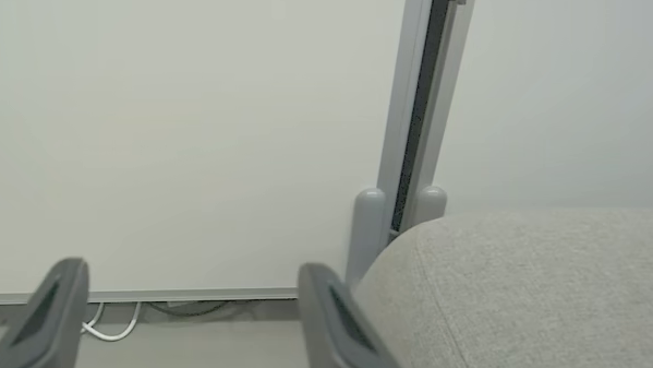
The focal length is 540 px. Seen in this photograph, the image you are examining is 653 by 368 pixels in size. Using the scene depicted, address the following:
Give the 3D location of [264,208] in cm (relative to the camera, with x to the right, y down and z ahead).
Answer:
(-8.3, 3.1, 71.6)

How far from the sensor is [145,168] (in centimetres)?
65.7

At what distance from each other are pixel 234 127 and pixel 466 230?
0.322 meters

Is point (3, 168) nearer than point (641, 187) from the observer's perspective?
Yes

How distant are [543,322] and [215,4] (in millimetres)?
452

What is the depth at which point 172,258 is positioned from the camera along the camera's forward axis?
722 mm

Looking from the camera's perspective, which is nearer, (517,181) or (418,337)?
(418,337)

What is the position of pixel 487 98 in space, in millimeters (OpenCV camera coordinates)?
(185, -99, 711)

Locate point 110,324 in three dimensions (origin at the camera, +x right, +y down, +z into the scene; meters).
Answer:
(-0.333, 0.217, 0.769)

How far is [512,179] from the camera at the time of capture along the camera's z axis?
770 mm

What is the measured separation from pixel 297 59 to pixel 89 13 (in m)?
0.238

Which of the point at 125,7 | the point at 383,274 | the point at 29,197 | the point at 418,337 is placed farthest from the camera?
the point at 29,197

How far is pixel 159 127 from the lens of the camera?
0.639m

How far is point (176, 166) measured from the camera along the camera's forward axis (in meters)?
0.665

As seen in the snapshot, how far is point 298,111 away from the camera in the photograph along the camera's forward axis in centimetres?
66.8

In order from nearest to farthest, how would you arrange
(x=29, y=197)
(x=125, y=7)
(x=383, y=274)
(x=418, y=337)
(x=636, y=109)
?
(x=418, y=337), (x=383, y=274), (x=125, y=7), (x=29, y=197), (x=636, y=109)

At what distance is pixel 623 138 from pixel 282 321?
50.9cm

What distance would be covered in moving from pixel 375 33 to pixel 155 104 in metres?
0.263

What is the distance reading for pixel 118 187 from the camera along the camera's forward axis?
66.0 centimetres

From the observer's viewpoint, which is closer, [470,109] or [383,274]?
[383,274]

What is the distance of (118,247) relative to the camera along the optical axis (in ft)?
2.286

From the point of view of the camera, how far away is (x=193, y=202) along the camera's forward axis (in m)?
0.692

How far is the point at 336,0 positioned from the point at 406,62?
0.111m
